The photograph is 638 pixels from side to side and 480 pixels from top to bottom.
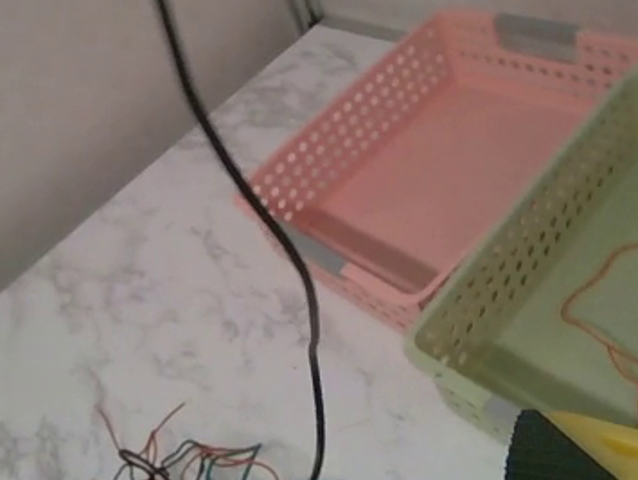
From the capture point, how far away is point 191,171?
0.787 m

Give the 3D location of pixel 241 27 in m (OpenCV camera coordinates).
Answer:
(-0.102, -0.281, 0.916)

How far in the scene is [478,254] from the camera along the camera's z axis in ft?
1.562

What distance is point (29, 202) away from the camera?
80.2 cm

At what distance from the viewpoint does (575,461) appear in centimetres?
8.4

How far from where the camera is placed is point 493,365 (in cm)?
51.2

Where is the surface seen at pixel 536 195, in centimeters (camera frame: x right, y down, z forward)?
(14.6, -3.2, 50.3)

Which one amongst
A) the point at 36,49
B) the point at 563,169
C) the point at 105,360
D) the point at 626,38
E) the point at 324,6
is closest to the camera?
the point at 563,169

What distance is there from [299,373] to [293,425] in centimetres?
4.3

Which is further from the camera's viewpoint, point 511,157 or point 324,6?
point 324,6

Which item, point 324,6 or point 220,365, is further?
point 324,6

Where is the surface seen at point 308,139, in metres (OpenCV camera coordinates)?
(-0.010, -0.090, 0.634)

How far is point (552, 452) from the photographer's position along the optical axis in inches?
3.52

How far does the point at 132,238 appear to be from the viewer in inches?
29.23

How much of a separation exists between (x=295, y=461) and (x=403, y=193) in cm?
25.7

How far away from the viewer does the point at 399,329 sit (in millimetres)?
546

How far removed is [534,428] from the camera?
3.71 inches

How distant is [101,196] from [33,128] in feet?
0.431

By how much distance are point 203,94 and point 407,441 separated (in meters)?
0.569

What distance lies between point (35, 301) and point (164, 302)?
0.545 ft

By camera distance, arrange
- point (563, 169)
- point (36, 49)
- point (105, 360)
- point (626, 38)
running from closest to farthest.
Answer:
point (563, 169)
point (626, 38)
point (105, 360)
point (36, 49)

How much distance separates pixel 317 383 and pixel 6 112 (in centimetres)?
46.3

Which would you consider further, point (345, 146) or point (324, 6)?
point (324, 6)
